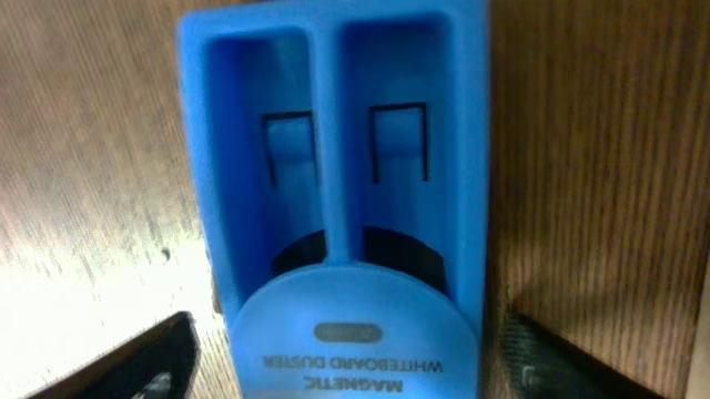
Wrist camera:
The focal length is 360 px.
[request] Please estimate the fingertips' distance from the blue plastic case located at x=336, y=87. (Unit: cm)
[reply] 6.3
